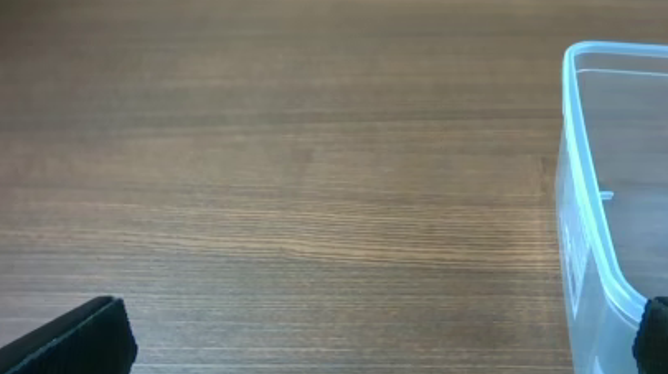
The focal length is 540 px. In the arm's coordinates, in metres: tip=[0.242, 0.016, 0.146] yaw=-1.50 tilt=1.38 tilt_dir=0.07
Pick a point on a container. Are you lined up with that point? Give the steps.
Container: at (584, 165)
Spot straight below the gripper: below the image
Error right in the image ~ 0.080 m
Error up in the image ~ 0.113 m
Image right, in the arm's axes = (cos(yaw), sin(yaw)) = (cos(-1.50), sin(-1.50)) = (0.071, -0.997)
Image up, in the arm's axes = (-sin(yaw), cos(yaw)) = (0.997, 0.071)
Move = error right * image right + error up * image up = 0.080 * (0.071, -0.997) + 0.113 * (0.997, 0.071) = (0.118, -0.072) m
Target = tip + move = (0.242, 0.016) + (0.118, -0.072) = (0.360, -0.056) m
Length of the move = sqrt(0.118**2 + (-0.072)**2) = 0.138 m
Lined up (within 0.02 m)? 0.138 >= 0.02, so no
